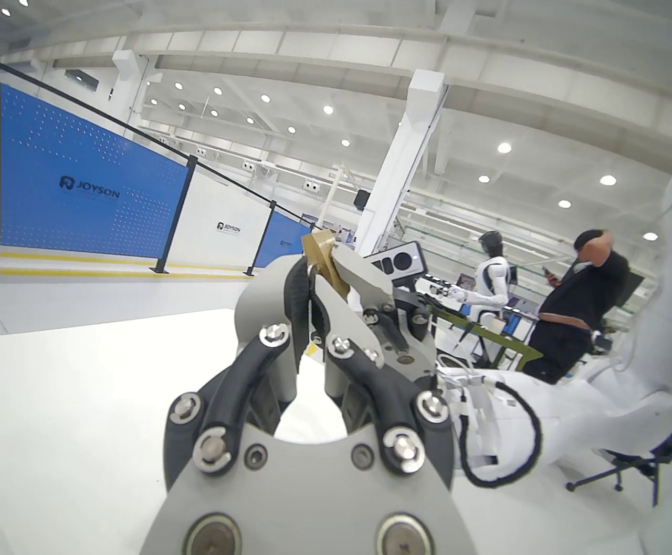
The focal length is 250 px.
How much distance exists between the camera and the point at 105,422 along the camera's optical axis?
289mm

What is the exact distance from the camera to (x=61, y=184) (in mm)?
1515

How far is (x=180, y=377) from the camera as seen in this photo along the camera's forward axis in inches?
16.48

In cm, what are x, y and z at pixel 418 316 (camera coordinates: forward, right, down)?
(15.8, 6.3, 2.2)

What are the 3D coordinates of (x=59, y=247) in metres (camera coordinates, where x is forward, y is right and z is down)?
(1.641, -1.811, -0.233)

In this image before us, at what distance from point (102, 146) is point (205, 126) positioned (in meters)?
5.827

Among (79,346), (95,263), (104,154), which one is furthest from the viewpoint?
(95,263)

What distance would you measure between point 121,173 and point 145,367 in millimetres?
2081

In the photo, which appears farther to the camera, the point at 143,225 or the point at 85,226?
the point at 143,225

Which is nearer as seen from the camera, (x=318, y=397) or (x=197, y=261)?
(x=318, y=397)

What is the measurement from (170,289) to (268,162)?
500.7 cm

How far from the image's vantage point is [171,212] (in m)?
2.318

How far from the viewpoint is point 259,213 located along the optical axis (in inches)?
136.80

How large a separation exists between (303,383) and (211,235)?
273.9 cm

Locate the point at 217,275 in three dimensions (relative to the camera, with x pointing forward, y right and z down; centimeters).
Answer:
(307.4, -123.9, -6.8)

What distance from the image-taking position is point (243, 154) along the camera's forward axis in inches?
244.67

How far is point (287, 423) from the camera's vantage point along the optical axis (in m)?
0.420

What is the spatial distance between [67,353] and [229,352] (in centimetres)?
27.1

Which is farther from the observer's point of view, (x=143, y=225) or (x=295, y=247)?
(x=295, y=247)

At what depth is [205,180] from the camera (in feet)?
8.251

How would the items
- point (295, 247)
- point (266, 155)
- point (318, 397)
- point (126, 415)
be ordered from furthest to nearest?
point (266, 155) > point (295, 247) > point (318, 397) > point (126, 415)

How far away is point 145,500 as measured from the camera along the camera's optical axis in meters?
0.232

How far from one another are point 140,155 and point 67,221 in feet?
2.331
